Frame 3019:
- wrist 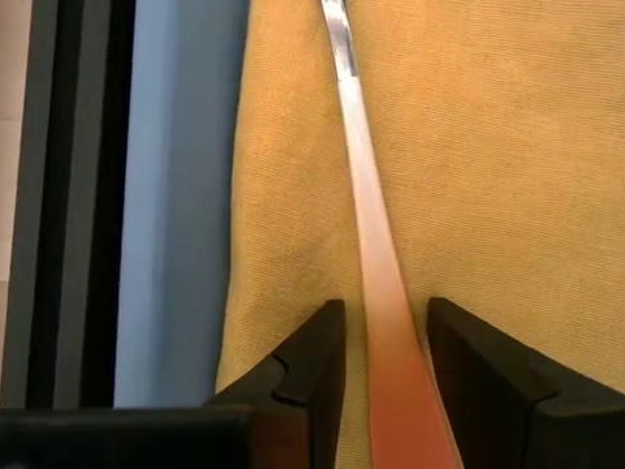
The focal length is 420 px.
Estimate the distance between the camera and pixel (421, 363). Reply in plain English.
The camera sees pixel (421, 363) at a depth of 3.8 inches.
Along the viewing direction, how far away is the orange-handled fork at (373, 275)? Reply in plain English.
The picture puts the orange-handled fork at (373, 275) at a depth of 3.8 inches.
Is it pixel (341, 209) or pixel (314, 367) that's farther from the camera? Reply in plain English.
Out of pixel (341, 209) and pixel (314, 367), the one further from the camera is pixel (341, 209).
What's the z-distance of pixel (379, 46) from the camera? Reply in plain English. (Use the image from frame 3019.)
Pixel (379, 46) appears at a camera distance of 4.1 inches.
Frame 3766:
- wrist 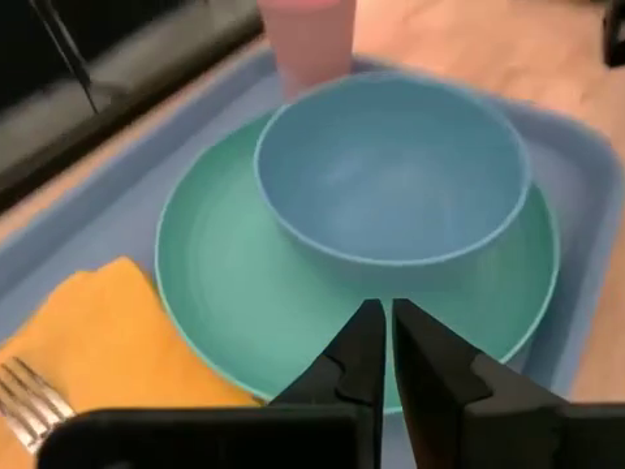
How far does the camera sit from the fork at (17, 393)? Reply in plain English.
The fork at (17, 393) sits 9.2 inches from the camera.
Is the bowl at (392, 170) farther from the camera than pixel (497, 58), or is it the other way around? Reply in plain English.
Of the pair the bowl at (392, 170) and pixel (497, 58), the one farther out is pixel (497, 58).
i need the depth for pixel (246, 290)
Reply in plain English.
From the lens, pixel (246, 290) is about 10.8 inches away.
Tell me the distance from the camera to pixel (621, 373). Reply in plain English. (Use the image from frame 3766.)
Pixel (621, 373) sits 8.9 inches from the camera.
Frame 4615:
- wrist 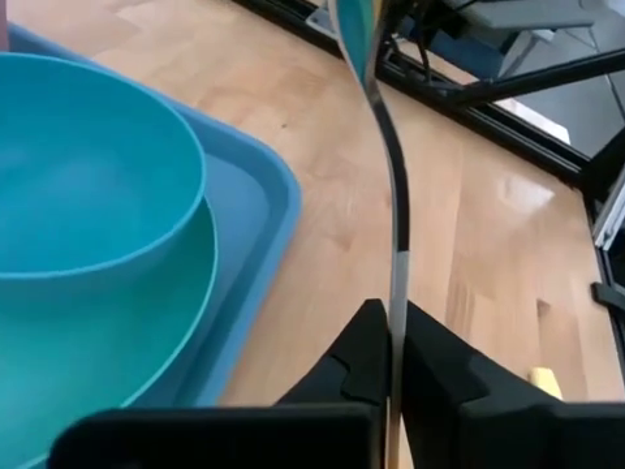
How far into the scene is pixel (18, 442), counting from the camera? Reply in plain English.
Looking through the camera, pixel (18, 442) is about 7.8 inches away.
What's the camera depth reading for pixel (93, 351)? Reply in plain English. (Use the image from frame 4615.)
The distance from the camera to pixel (93, 351) is 9.1 inches.
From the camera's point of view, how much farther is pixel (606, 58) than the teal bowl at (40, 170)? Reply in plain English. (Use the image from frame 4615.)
The camera's distance to pixel (606, 58) is greater than its distance to the teal bowl at (40, 170) by 7.6 inches.
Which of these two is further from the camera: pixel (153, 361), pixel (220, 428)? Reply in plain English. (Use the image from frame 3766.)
From the camera's viewpoint, the farther of pixel (153, 361) and pixel (220, 428) is pixel (153, 361).
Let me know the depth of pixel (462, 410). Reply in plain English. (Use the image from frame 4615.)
Seen from the camera, pixel (462, 410) lies at a depth of 2.2 inches.
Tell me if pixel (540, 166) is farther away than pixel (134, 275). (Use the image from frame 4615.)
Yes.
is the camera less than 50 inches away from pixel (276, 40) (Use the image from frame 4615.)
Yes.
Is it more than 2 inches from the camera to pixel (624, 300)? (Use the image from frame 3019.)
Yes.
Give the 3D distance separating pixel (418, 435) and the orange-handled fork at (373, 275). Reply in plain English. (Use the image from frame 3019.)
The Euclidean distance from pixel (418, 435) to the orange-handled fork at (373, 275) measures 1.5 inches.
